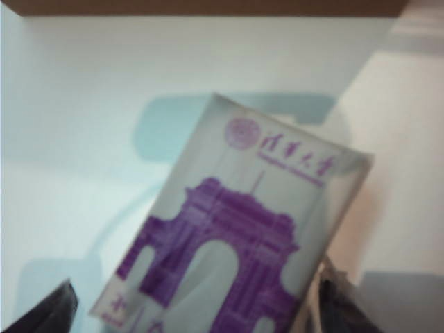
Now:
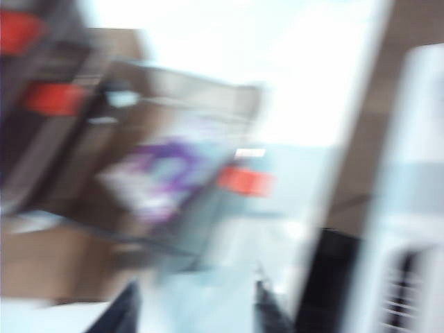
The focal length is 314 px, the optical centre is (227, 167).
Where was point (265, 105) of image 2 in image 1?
out of view
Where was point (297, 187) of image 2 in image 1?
out of view
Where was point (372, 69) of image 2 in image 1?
out of view
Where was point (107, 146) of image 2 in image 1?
out of view
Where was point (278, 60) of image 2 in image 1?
out of view
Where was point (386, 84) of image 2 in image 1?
out of view
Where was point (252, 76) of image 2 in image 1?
out of view
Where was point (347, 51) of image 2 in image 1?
out of view
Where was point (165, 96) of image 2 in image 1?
out of view
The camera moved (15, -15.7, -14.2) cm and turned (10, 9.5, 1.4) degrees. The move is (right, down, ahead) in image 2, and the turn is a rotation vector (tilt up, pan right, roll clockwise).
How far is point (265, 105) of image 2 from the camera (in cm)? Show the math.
In image 1: out of view, so can't triangulate
Depth by eye ~ 36.7 cm
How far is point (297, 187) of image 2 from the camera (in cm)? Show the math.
In image 1: out of view, so can't triangulate
Depth by eye ~ 33.0 cm
